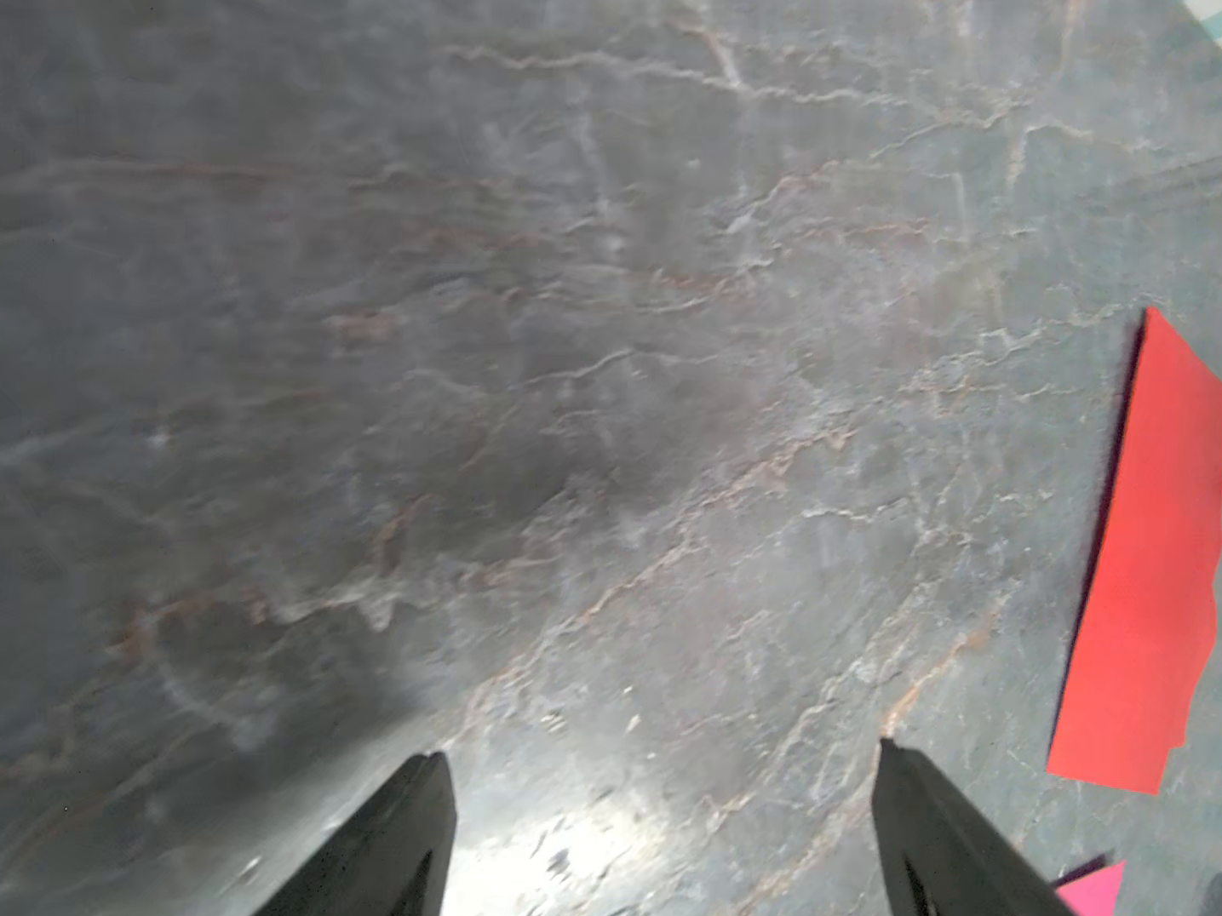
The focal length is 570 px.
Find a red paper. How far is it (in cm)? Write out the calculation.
Pixel: (1144, 644)
Opposite edges: (1112, 786), (1205, 365)
Apparent span = sqrt((1205 - 1112)**2 + (786 - 365)**2) = 431 px
Actual span ~ 23.0 cm
Depth = focal length * actual span / apparent span = 570 * 23.0 / 431 = 30.4 cm
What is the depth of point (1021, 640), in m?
0.233
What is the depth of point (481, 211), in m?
0.110
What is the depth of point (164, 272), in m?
0.086
